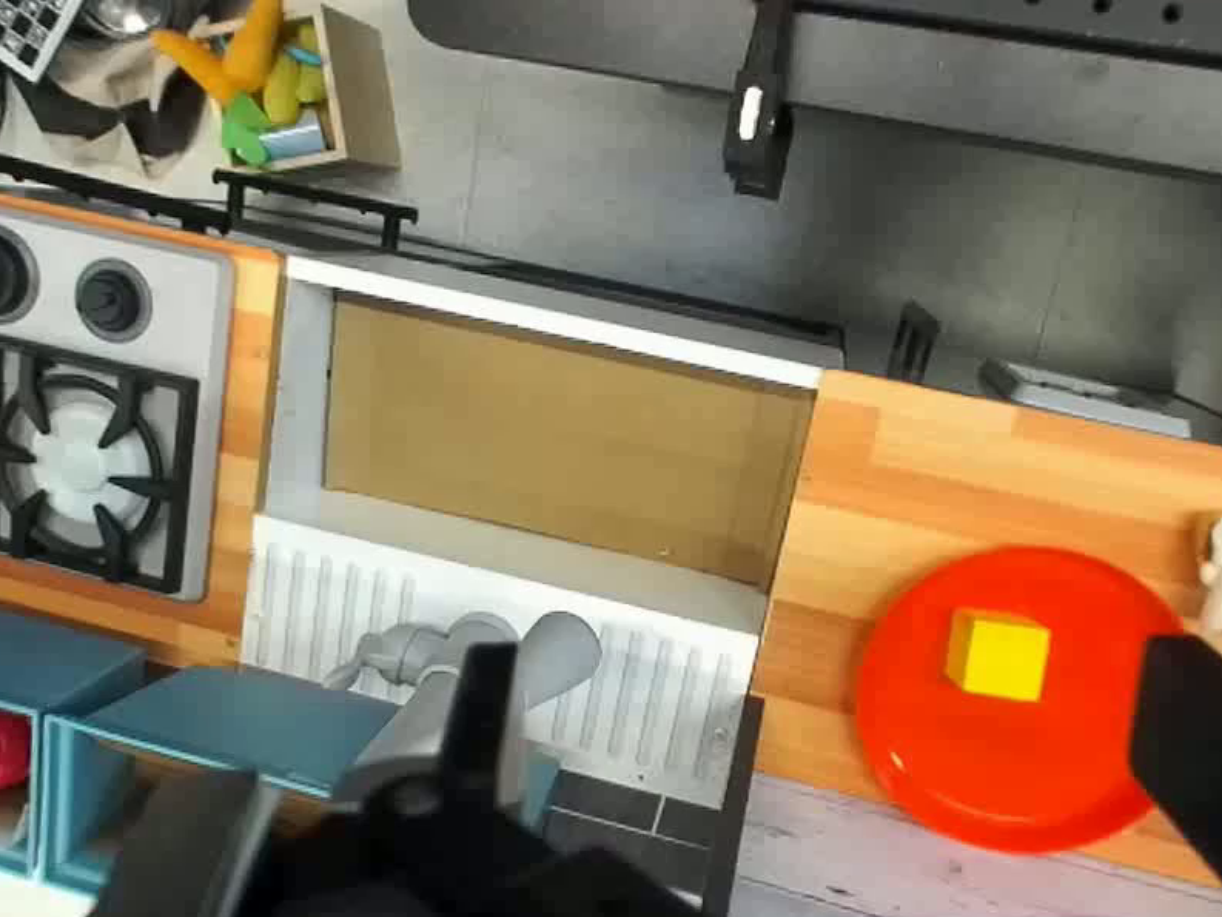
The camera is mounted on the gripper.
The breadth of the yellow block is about five centimetres.
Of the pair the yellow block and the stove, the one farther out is the stove.
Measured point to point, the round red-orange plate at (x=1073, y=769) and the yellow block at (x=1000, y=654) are nine centimetres apart.
